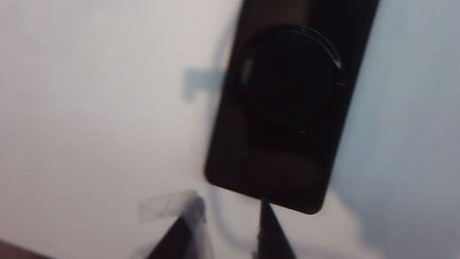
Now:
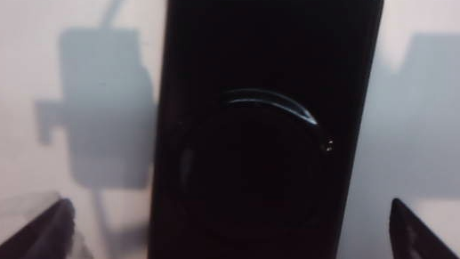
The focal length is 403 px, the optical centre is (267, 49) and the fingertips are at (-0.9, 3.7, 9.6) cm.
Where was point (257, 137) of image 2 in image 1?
[295, 56]
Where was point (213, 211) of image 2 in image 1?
[260, 103]
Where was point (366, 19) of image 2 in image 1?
out of view
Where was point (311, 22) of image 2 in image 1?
out of view
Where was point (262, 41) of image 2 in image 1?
out of view
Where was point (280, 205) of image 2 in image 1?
[303, 104]
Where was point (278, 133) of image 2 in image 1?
[309, 55]
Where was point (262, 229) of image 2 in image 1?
[290, 120]
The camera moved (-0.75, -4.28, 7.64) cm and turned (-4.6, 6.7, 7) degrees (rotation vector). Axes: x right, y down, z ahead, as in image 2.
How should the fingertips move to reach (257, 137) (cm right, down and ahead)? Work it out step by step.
Same point in image 1: (295, 56)
Lens distortion: small
Without the rotation = (295, 56) rotated by (4.6, -6.7, -7) degrees = (247, 23)
Disparity in y = 23 - 137 = -114 px
Pixels from centre = 23 - 49 = -26 px
Depth = (focal length * move down - pixels from centre * move ahead) / disparity = (403 * (-4.28) - (-26) * 7.64) / (-114) = (-1724.84 - (-198.64)) / (-114) = -1526.2 / (-114) = 13.4 cm
Right of the camera = (x - centre x) * depth / focal length = (257 - 267) * 13.4 / 403 = -0.3 cm
Down from the camera = (y - centre y) * depth / focal length = (137 - 49) * 13.4 / 403 = 2.9 cm
Offset = (right, down, depth) - fingertips = (-0.3, 2.9, 13.4) - (-0.9, 3.7, 9.6) = (0.6, -0.8, 3.8) cm
Would the fingertips close on that exact spot? no
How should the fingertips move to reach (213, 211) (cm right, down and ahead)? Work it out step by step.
Same point in image 1: (260, 103)
Lens distortion: small
Without the rotation = (260, 103) rotated by (4.6, -6.7, -7) degrees = (218, 74)
Disparity in y = 74 - 211 = -137 px
Pixels from centre = 74 - 49 = 25 px
Depth = (focal length * move down - pixels from centre * move ahead) / disparity = (403 * (-4.28) - 25 * 7.64) / (-137) = (-1724.84 - 191) / (-137) = -1915.84 / (-137) = 14.0 cm
Right of the camera = (x - centre x) * depth / focal length = (213 - 267) * 14.0 / 403 = -1.9 cm
Down from the camera = (y - centre y) * depth / focal length = (211 - 49) * 14.0 / 403 = 5.6 cm
Offset = (right, down, depth) - fingertips = (-1.9, 5.6, 14.0) - (-0.9, 3.7, 9.6) = (-1.0, 1.9, 4.4) cm
Would the fingertips close on that exact spot? no
